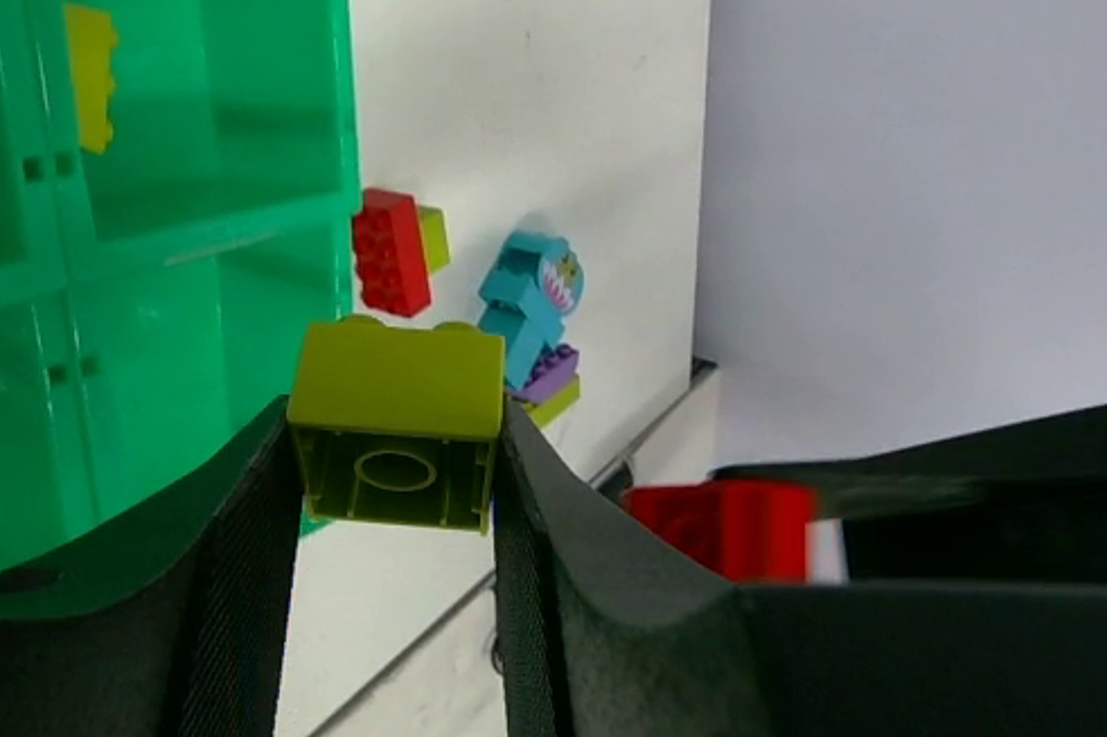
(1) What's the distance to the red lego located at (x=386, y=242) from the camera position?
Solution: Roughly 446 mm from the viewpoint.
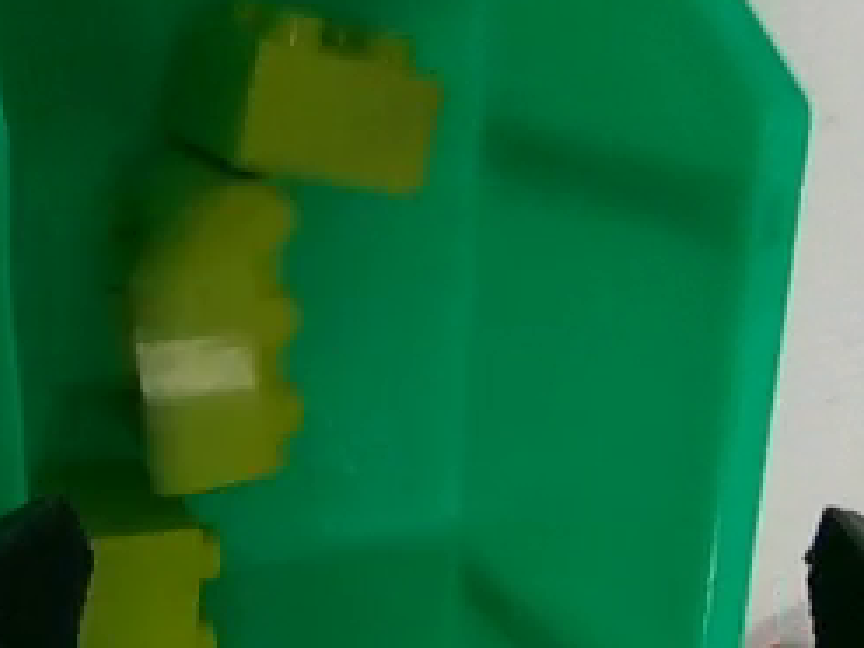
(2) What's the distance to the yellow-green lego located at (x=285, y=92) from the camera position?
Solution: Roughly 200 mm from the viewpoint.
